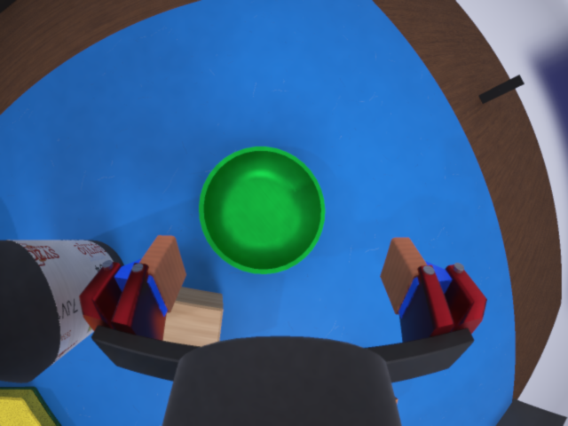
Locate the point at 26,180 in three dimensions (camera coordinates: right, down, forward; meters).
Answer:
(-0.216, -0.027, 0.121)

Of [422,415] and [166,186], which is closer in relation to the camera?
[166,186]

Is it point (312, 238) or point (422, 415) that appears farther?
point (422, 415)

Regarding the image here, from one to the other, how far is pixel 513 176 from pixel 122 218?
293.7 centimetres

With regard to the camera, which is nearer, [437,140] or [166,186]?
[166,186]

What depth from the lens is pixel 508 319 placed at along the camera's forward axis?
0.260m

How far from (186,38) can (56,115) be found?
0.135 metres

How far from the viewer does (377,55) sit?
22.2cm

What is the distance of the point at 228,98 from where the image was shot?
6.84 inches

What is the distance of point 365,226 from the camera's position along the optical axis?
0.634 feet

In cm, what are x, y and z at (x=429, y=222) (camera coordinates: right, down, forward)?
(14.6, 0.9, 21.5)

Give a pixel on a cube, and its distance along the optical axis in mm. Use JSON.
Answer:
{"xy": [194, 318], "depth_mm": 118}

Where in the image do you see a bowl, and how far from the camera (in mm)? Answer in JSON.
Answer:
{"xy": [262, 209], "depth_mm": 169}

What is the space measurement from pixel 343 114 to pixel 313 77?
44 mm

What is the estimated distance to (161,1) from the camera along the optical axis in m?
0.964

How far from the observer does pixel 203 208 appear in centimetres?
14.3

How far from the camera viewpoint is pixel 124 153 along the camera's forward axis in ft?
0.490

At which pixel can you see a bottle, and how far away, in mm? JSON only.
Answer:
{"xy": [43, 301], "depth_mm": 53}

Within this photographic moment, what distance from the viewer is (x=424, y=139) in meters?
0.225

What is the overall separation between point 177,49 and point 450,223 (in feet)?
1.046
